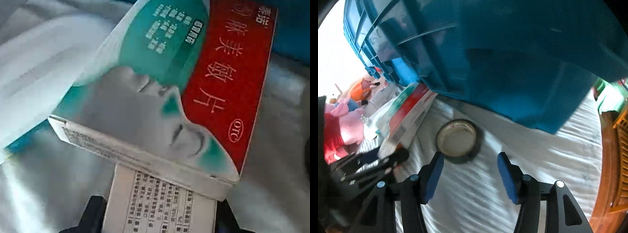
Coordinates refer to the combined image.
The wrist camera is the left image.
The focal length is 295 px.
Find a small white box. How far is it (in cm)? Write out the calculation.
Position in the image: (159, 218)
Endpoints: (108, 210), (214, 228)
Span in pixels = √((214 - 108)² + (228 - 210)²) = 108 px
True span ≈ 3.9 cm
Depth = focal length · true span / span in pixels = 295 · 3.9 / 108 = 10.7 cm
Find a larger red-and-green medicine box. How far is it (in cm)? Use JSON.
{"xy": [171, 78], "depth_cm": 11.1}
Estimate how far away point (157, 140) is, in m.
0.10
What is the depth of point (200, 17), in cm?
13.1
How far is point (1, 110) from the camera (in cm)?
12.5
